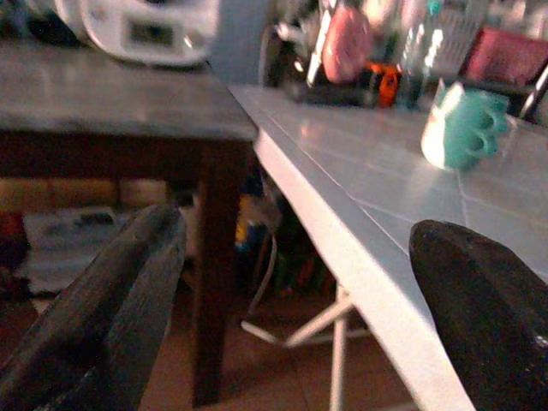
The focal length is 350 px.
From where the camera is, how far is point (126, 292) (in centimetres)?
6.3

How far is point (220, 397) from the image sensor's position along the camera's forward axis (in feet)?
2.798

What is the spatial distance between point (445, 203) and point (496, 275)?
0.976 ft

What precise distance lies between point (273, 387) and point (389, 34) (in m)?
0.914

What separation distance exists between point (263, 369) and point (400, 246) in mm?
796

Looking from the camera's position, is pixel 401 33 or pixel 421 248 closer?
pixel 421 248

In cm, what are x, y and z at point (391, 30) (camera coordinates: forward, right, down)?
(80.4, 27.0, -40.9)

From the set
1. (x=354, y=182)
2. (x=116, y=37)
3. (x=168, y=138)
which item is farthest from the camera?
(x=116, y=37)

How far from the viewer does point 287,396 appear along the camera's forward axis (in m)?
0.878

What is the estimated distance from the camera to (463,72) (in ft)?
3.044

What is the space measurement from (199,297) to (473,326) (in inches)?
24.17

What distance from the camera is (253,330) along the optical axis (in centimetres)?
100.6

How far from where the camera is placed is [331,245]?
0.287 meters

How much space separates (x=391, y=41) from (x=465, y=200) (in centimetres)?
60.0

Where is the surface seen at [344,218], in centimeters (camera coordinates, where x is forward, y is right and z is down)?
(28.9, 5.7, 1.1)

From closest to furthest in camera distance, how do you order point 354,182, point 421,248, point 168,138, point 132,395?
point 132,395, point 421,248, point 354,182, point 168,138

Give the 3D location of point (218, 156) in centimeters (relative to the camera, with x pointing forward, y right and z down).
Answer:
(47.5, -7.8, -6.8)

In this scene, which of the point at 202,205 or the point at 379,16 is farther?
the point at 379,16

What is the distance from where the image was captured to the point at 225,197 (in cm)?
52.2

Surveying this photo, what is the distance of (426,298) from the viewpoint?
0.094 m

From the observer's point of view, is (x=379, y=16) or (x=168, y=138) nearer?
(x=168, y=138)

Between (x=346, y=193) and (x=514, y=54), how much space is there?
0.922 m

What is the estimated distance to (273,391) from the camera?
886mm
